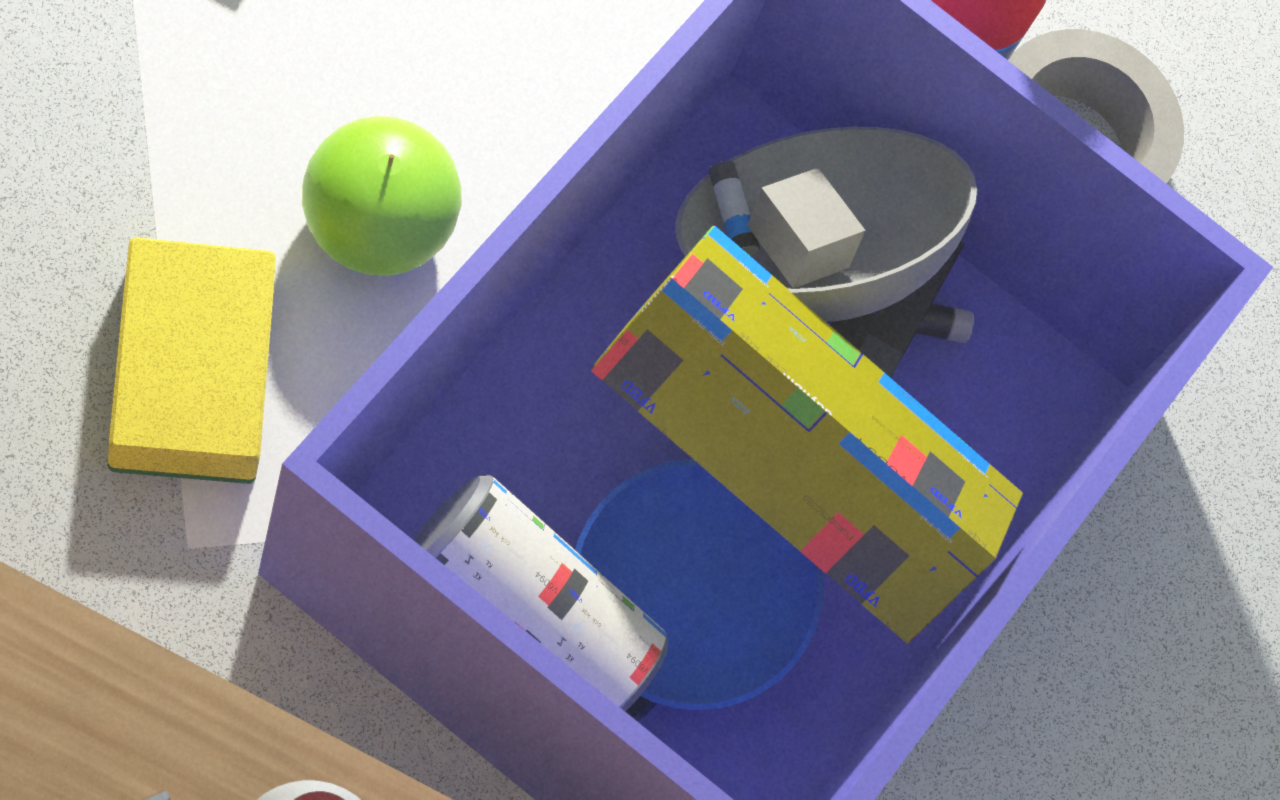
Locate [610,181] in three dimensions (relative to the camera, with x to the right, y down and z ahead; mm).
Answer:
(-15, -112, 1463)

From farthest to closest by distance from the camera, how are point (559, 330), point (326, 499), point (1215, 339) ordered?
point (559, 330)
point (1215, 339)
point (326, 499)

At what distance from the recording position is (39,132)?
4.887 feet

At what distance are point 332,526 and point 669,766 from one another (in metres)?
0.189

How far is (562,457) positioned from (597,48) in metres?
0.242

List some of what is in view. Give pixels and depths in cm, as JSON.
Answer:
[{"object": "can", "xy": [545, 588], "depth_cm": 132.4}, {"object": "battery", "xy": [733, 206], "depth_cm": 146.6}]

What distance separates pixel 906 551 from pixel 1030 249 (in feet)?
0.806

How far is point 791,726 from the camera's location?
1.450 metres

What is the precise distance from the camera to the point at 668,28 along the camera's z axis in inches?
62.26

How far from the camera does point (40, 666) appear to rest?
3.742 ft

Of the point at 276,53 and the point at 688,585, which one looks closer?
the point at 688,585

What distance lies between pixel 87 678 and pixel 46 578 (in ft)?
0.904

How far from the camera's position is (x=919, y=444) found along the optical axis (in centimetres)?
135.7

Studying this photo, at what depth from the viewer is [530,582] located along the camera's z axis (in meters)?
1.322

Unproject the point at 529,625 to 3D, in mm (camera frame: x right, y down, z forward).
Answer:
(-51, 105, 1323)

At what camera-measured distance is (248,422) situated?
4.643 ft

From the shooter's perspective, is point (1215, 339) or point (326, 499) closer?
point (326, 499)

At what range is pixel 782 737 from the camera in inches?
56.97
